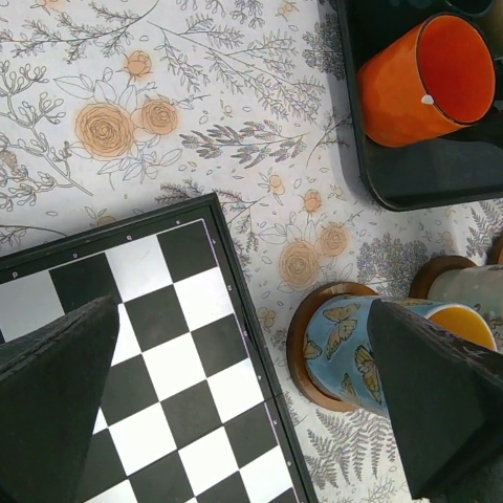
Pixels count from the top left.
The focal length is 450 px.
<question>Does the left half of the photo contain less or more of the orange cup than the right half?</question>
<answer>less</answer>
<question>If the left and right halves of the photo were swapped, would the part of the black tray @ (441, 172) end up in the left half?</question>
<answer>yes</answer>
